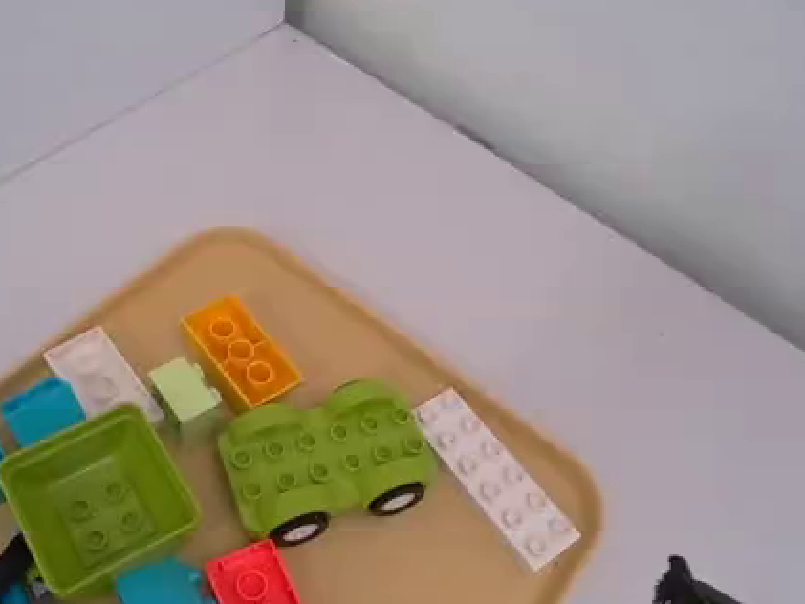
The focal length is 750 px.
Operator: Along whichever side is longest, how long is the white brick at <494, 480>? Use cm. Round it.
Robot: My estimate is 10 cm.
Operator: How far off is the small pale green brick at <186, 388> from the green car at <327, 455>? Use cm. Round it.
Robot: roughly 7 cm
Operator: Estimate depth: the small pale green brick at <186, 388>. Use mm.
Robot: The small pale green brick at <186, 388> sits about 348 mm away.
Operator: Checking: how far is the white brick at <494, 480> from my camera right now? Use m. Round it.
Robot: It's 0.36 m away.
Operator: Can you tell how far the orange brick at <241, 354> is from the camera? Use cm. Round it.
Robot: 38 cm or so.
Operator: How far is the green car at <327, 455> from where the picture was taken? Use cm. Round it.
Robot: About 35 cm from the camera.
